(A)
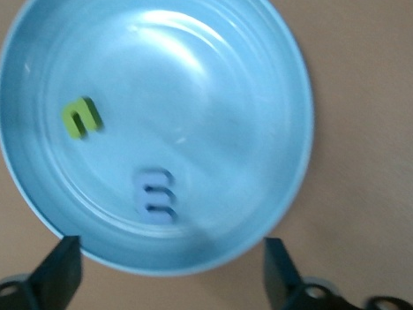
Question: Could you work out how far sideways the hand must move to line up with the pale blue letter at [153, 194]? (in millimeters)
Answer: left: 17 mm

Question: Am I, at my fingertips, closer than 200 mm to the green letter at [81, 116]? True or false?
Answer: true

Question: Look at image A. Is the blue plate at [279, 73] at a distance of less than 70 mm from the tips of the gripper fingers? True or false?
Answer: false

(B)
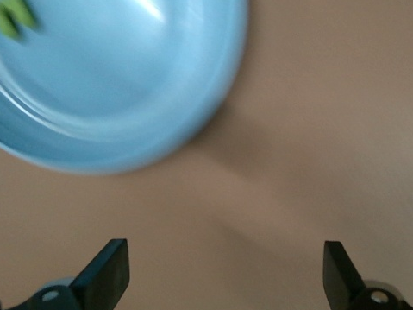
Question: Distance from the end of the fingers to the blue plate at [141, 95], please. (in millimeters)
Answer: 118 mm

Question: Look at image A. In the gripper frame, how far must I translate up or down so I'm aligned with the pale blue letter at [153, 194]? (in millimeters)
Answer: up: 13 mm

